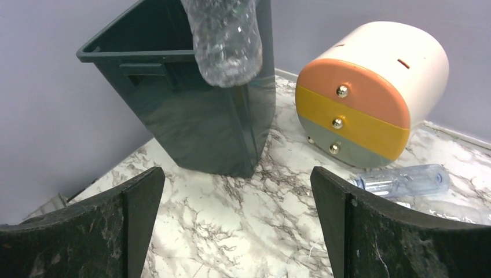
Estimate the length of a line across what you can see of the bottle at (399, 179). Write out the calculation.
Actual span ≈ 5.7 cm
Endpoints: (398, 168), (401, 196)
Span in the image = √((401 - 398)² + (196 - 168)²) = 28 px
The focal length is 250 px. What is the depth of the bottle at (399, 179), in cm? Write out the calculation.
Distance = focal length × actual span / span in the image = 250 × 5.7 / 28 = 50.9 cm
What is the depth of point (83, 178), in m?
0.692
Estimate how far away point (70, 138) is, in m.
0.626
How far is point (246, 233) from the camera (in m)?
0.507
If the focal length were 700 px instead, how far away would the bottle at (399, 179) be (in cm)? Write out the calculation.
Distance = focal length × actual span / span in the image = 700 × 5.7 / 28 = 142.5 cm
